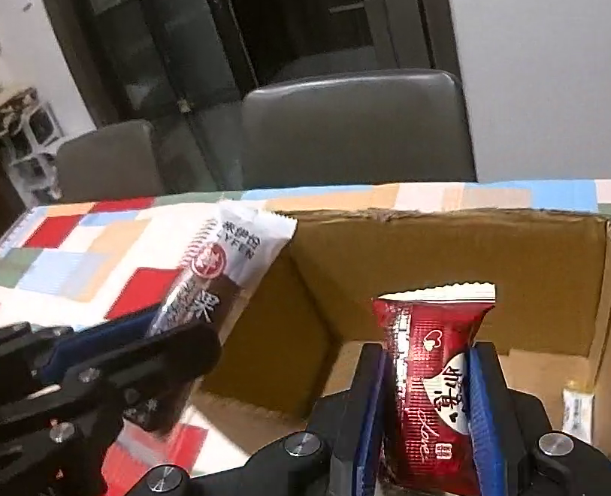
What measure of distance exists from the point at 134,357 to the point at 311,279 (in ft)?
0.788

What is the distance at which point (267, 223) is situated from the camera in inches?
6.82

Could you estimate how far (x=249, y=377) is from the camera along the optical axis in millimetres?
306

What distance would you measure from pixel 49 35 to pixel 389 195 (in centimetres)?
182.9

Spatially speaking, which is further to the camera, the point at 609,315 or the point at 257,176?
the point at 257,176

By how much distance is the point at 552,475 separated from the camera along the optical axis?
0.217 ft

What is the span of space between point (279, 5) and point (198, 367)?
11.458 feet

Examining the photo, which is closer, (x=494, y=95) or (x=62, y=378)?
(x=62, y=378)

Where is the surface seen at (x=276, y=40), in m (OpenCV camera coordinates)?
(-0.281, -1.517, 3.208)

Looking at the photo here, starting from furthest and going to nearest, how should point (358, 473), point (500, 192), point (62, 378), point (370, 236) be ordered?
point (500, 192)
point (370, 236)
point (62, 378)
point (358, 473)

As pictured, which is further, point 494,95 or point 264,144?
point 494,95

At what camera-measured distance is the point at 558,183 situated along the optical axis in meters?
0.469

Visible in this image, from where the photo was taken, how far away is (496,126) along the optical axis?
1.235 m

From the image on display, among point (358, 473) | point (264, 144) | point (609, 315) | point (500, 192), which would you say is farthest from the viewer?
point (264, 144)

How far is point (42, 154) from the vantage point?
1883 mm

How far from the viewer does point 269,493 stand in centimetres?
6.9

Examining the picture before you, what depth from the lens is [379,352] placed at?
0.115 m

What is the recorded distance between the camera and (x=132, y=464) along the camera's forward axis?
1.278 ft

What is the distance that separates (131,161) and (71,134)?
4.808 feet

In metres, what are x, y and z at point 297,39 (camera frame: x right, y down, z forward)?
(-0.126, -1.558, 3.273)

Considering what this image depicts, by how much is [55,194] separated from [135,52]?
0.751 meters

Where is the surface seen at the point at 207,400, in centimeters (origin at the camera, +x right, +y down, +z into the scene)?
(-5.4, 7.7, 22.7)

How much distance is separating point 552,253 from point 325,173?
453 millimetres
